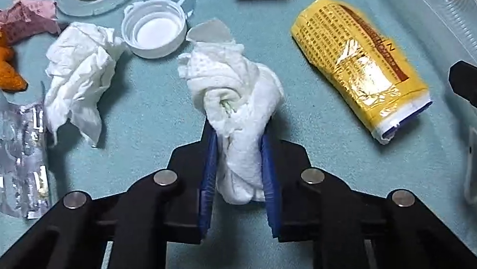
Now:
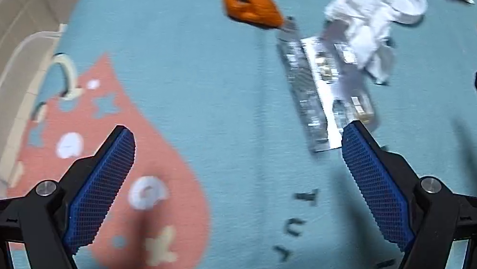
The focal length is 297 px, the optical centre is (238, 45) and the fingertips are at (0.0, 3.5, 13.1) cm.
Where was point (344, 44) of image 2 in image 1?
[42, 110]
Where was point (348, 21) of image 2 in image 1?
[51, 80]
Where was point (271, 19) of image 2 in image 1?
[9, 85]
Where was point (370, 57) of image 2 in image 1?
[66, 121]
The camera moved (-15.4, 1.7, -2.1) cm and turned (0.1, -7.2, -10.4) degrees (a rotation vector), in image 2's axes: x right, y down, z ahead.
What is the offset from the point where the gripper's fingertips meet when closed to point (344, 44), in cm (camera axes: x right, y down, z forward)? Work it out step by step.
Match in image 1: (42, 110)
Lens distortion: too large to triangulate
Depth ≈ 16.6 cm
Right of the camera ≈ 6.2 cm
Down from the camera ≈ -0.1 cm
From the fingertips = (right, down, depth) − fingertips = (6.2, -0.1, 16.6) − (0.0, 3.5, 13.1) = (6.2, -3.6, 3.5) cm
Would the fingertips close on that exact spot? no
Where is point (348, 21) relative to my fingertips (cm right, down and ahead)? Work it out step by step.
Match in image 1: (51, 80)
Lens distortion: too large to triangulate
Depth ≈ 17.1 cm
Right of the camera ≈ 6.7 cm
Down from the camera ≈ -1.5 cm
From the fingertips = (right, down, depth) − fingertips = (6.7, -1.5, 17.1) − (0.0, 3.5, 13.1) = (6.7, -5.0, 4.0) cm
Would the fingertips close on that exact spot? no
